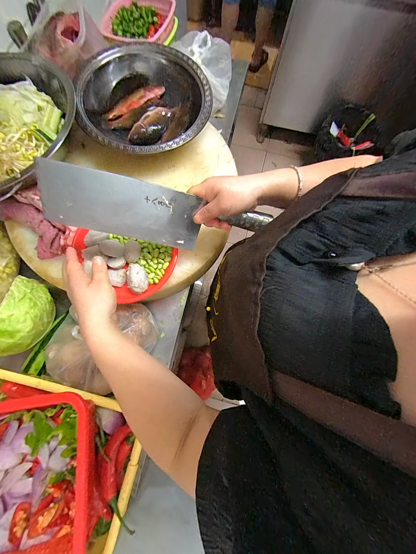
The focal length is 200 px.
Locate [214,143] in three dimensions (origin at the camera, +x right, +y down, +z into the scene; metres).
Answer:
(0.015, -0.302, 0.448)

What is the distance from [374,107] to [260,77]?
3.292 feet

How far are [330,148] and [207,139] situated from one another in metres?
1.09

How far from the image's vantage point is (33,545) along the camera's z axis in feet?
0.87

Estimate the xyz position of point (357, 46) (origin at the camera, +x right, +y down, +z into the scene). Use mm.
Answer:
(679, -1046, 898)

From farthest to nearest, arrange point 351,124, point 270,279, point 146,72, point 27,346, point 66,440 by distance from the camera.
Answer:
point 351,124
point 146,72
point 27,346
point 66,440
point 270,279

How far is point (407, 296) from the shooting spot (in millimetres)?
118

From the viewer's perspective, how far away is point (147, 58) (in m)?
0.41

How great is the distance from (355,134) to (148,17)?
139.3 cm

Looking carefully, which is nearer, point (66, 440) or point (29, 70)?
point (66, 440)

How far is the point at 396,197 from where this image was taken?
13.8 cm

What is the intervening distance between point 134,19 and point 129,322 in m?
0.85

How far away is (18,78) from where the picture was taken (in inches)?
16.01

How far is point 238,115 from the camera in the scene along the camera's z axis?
1.51m

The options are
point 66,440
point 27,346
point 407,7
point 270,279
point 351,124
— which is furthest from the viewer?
point 351,124

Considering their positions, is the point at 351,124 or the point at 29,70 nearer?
the point at 29,70

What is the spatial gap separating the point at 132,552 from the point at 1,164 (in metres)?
0.72

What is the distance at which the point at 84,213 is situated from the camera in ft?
0.89

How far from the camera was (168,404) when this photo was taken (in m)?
0.24

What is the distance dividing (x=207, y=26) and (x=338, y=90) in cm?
142.5

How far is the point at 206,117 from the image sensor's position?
39.9 centimetres

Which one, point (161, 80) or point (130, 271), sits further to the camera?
point (161, 80)

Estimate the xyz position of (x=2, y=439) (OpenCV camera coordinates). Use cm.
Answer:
(-31.4, 24.8, 30.3)
